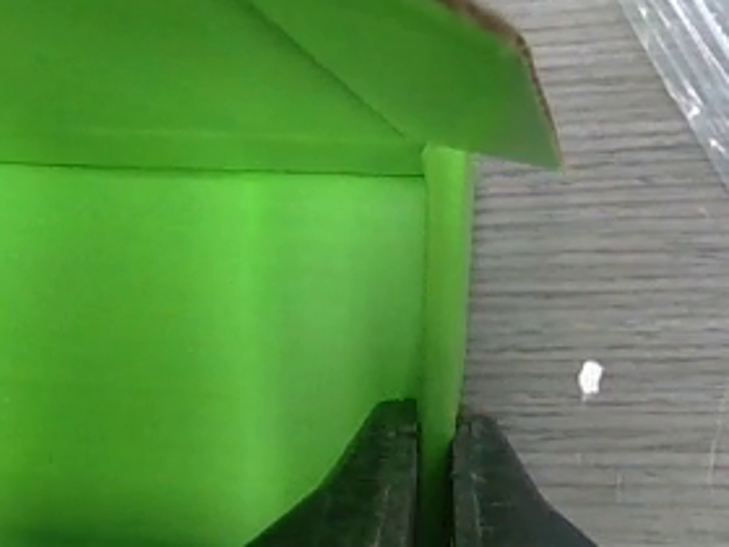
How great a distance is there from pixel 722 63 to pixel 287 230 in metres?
0.072

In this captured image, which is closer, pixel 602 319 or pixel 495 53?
pixel 495 53

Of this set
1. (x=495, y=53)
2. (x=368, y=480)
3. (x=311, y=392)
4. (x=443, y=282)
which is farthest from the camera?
(x=311, y=392)

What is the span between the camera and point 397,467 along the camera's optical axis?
12.1 centimetres

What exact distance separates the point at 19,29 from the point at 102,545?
0.319 feet

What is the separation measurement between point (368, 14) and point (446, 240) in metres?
0.053

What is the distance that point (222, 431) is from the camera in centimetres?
16.9

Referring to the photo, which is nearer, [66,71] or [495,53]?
[495,53]

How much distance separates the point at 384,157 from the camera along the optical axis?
149mm

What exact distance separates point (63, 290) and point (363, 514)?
90mm

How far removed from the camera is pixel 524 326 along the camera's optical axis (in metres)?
0.154

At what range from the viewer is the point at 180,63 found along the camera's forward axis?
0.377ft

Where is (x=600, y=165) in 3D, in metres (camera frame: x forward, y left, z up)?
(0.153, -0.036, 0.016)

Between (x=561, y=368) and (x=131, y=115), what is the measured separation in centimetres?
7.1

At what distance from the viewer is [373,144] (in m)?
0.143

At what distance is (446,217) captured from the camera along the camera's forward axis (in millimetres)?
138

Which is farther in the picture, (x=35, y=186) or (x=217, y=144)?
(x=35, y=186)

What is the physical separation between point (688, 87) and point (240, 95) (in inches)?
2.69

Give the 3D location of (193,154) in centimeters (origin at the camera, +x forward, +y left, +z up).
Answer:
(16.0, 2.6, 1.8)

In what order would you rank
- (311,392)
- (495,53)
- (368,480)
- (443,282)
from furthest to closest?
(311,392) → (443,282) → (368,480) → (495,53)

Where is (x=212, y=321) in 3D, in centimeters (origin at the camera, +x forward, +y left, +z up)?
(16.9, 2.5, -0.8)

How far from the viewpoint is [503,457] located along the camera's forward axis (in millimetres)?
123

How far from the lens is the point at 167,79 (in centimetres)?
12.2
